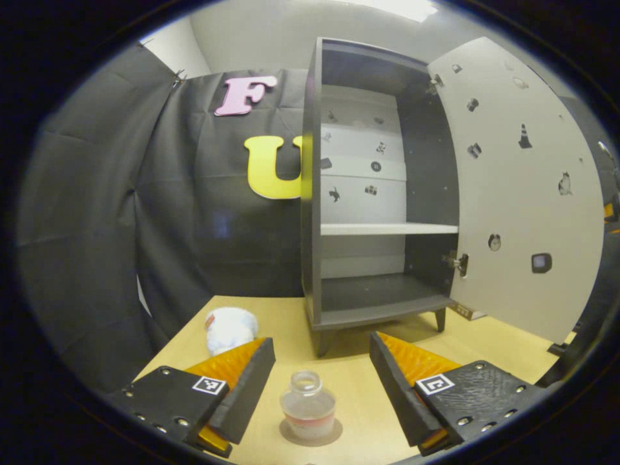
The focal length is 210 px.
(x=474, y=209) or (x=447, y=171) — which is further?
(x=447, y=171)

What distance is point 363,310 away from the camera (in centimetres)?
42.4

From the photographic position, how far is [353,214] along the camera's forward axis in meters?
0.66

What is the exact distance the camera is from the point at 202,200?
29.53 inches

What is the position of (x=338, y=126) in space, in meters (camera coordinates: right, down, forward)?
(0.096, -0.426, 0.632)

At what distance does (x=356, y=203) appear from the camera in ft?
2.15

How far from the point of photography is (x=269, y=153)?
0.78 m

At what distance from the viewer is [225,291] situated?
0.79 m

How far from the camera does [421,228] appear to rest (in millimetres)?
396

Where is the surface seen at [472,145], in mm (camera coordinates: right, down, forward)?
(370, -232, 323)

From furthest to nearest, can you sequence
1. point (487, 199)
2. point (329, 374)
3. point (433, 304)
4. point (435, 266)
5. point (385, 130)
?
point (385, 130), point (435, 266), point (433, 304), point (329, 374), point (487, 199)

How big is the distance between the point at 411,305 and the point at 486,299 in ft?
0.62

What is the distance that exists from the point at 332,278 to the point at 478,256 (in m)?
0.45

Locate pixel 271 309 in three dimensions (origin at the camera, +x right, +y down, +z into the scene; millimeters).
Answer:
(-143, 315, 694)

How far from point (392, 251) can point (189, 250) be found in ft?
2.62

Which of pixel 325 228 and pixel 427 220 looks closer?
pixel 325 228

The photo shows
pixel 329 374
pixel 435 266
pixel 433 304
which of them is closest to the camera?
pixel 329 374

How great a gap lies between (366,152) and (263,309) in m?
0.73

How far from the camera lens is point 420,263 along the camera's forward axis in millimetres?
589

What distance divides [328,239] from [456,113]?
578mm

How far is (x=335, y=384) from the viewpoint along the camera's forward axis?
1.027ft

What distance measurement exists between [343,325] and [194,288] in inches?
26.89

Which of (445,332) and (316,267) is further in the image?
(445,332)
